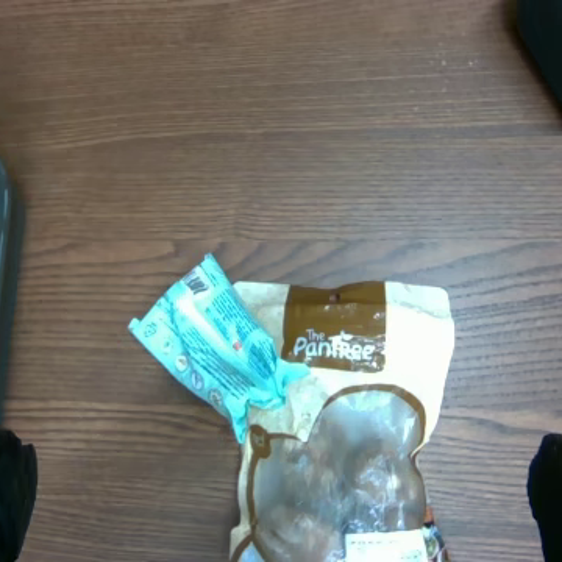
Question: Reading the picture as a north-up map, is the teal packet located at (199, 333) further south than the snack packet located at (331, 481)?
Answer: no

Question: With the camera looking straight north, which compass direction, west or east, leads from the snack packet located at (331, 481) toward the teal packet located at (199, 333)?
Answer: west

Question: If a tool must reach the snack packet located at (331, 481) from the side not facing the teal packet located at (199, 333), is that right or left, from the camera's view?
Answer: right

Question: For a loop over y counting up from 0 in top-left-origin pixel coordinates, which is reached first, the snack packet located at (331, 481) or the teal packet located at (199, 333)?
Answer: the teal packet

